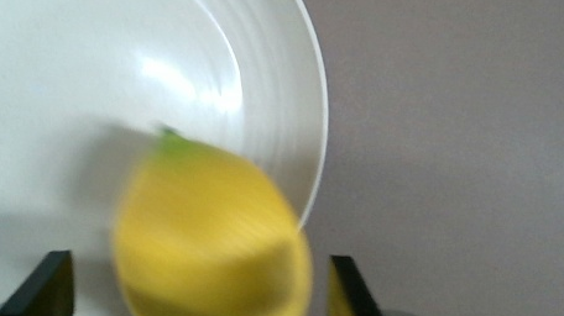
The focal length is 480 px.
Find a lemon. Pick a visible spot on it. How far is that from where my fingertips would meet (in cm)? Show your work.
Where the fingertips would meet: pixel (201, 282), depth ≈ 16.4 cm
Lemon: pixel (209, 243), depth ≈ 14.0 cm
Forward = object depth - fingertip depth = 14.0 - 16.4 = -2.4 cm
Right of the fingertips ≈ 0.4 cm
Down from the fingertips ≈ -2.1 cm
Distance = √(forward² + right² + down²) = √((-2.4)² + 0.4² + (-2.1)²) = 3.2 cm
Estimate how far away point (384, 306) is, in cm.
25.5
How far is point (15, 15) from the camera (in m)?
0.174
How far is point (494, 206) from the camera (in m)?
0.281
